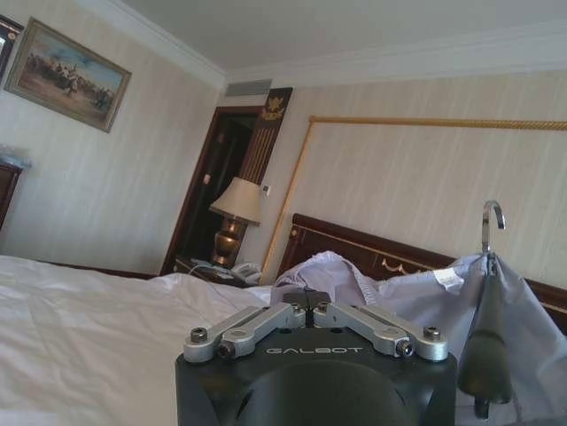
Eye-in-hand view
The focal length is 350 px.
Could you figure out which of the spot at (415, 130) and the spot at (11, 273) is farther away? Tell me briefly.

Probably the spot at (415, 130).

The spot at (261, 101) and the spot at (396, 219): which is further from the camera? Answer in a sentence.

The spot at (261, 101) is more distant.

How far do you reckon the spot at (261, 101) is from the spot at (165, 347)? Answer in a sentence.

My estimate is 2.79 metres.

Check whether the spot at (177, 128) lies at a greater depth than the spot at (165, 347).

yes

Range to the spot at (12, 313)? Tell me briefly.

Estimated at 0.97 metres.

